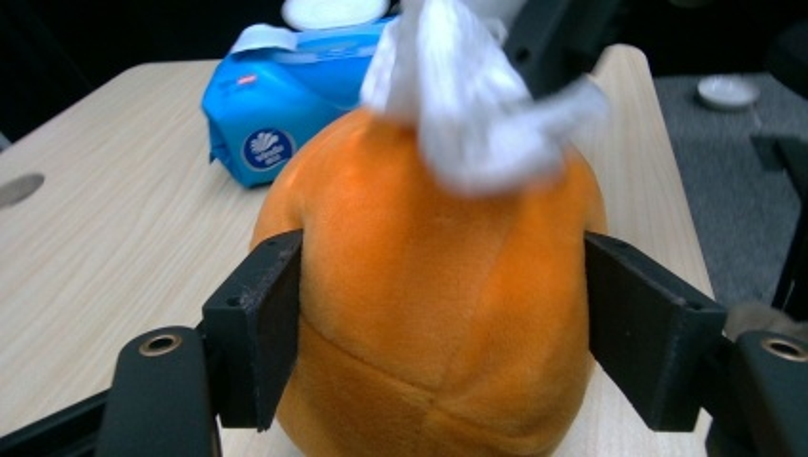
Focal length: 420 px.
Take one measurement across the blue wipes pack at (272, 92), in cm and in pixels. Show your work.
Actual size: about 13.6 cm
Edge pixels: (212, 146), (348, 26)
Size in the image = sqrt((348 - 212)^2 + (146 - 26)^2) = 181 px
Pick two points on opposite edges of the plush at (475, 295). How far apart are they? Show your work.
Actual size: about 5.6 cm
Edge pixels: (302, 278), (586, 306)
Size in the image = sqrt((586 - 302)^2 + (306 - 278)^2) = 285 px
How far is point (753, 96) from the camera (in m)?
1.26
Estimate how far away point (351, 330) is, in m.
0.08
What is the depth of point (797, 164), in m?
1.09
